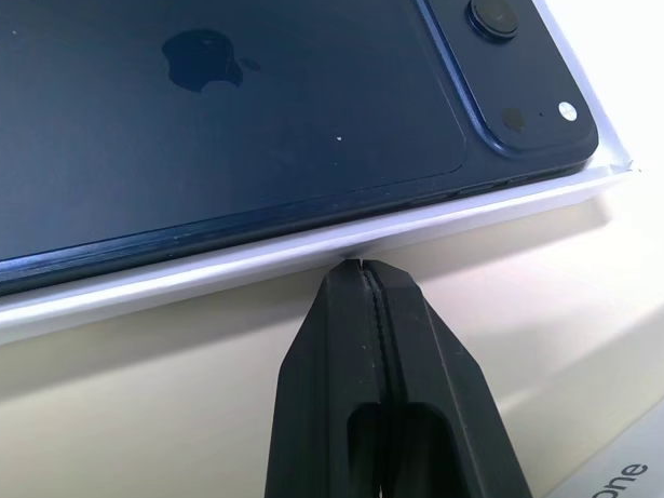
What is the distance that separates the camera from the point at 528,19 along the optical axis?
12.1 cm

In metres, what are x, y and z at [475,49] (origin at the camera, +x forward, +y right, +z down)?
(0.111, 0.038, -0.052)

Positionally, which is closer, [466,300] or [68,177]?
[68,177]

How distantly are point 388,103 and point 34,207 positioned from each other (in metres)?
0.07

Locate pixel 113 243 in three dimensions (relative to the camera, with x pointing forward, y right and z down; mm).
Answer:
(73, -38, -1)

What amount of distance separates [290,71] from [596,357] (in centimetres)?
10.6

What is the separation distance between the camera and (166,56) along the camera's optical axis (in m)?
0.09

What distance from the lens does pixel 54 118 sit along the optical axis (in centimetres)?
7.6

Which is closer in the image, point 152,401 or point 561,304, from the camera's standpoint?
point 152,401

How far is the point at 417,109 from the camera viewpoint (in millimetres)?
99

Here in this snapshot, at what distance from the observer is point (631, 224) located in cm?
13.0

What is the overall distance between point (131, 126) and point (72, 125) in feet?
0.03

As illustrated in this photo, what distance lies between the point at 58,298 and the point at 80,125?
32mm

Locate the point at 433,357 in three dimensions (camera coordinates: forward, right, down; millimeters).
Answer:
(63, 15, 16)

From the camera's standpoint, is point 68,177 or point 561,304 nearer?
point 68,177

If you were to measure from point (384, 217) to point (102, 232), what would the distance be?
0.06 m

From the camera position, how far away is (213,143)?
8.1cm

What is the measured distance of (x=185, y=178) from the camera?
0.08m

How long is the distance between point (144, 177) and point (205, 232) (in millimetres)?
15

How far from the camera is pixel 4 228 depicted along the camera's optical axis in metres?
0.07

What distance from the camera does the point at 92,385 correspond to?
0.08 metres
